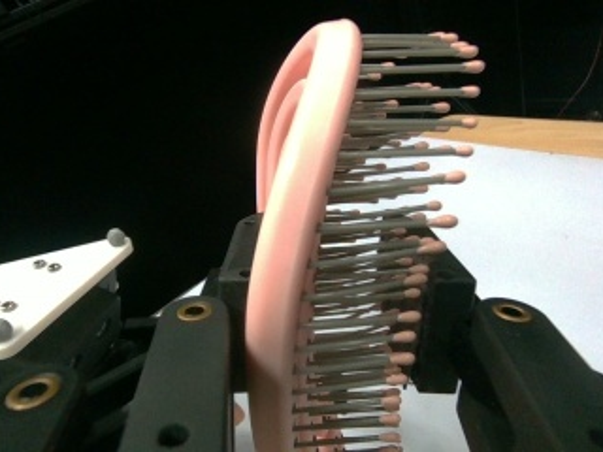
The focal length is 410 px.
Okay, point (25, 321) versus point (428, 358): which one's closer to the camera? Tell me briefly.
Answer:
Closer: point (428, 358)
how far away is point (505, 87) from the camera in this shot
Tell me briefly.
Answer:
1.386 metres from the camera.
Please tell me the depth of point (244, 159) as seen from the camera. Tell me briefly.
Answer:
About 1.189 metres.
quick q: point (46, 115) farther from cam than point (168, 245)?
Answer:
No.
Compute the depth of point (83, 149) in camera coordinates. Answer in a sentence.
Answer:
The depth is 0.934 metres.
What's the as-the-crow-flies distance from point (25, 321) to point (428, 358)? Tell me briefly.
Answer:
roughly 0.131 metres
